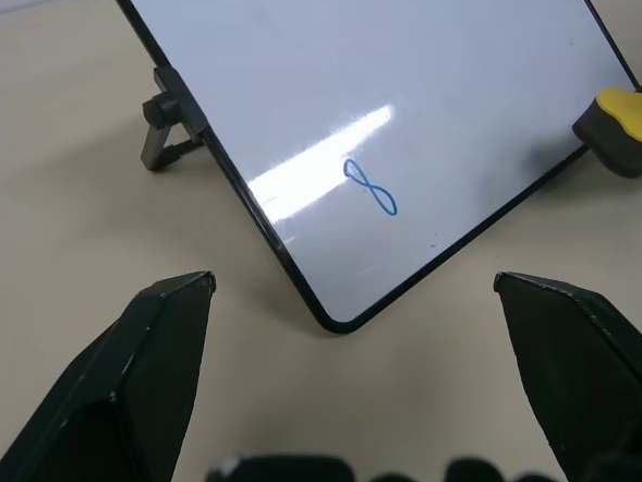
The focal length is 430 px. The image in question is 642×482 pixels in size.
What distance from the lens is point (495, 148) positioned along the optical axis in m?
0.236

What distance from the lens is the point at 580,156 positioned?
0.260 m

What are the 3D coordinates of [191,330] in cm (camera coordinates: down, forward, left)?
(1.8, 8.7, 2.6)

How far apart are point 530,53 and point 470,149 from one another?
0.084 m

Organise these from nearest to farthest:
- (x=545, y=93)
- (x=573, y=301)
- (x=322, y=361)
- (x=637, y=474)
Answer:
(x=637, y=474), (x=573, y=301), (x=322, y=361), (x=545, y=93)

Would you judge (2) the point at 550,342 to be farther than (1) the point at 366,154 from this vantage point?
No

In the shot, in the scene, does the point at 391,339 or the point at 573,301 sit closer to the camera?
the point at 573,301

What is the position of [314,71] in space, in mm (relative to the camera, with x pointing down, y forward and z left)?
(-80, 205, 3)

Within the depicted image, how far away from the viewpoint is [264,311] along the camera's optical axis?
19.8cm

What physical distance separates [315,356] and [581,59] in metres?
0.254

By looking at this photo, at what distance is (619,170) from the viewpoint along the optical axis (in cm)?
18.5

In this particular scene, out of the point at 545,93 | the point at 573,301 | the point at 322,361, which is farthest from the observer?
the point at 545,93

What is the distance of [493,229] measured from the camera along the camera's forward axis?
22.8cm

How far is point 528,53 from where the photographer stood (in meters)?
0.258

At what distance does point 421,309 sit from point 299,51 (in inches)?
5.25

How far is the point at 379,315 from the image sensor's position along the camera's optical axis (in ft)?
0.644

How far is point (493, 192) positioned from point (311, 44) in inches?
4.76

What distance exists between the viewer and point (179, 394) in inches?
3.07

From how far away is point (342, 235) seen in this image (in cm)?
19.6

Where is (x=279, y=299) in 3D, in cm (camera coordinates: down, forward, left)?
(2.8, 20.2, 1.9)

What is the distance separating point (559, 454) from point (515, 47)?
246 millimetres

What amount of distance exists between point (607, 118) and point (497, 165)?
0.197ft

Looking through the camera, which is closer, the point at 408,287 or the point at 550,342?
the point at 550,342
